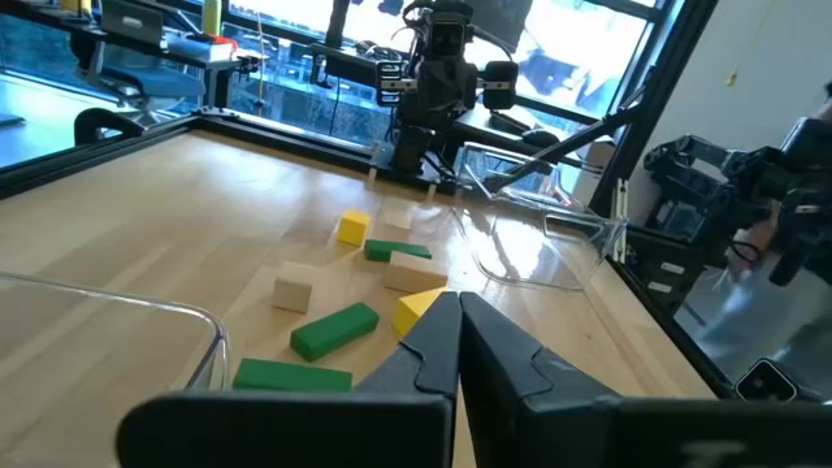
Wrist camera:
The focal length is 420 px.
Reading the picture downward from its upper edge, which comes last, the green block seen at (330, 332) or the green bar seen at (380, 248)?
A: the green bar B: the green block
B
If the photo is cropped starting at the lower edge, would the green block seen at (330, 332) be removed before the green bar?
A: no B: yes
B
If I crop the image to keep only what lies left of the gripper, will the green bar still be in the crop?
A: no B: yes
B
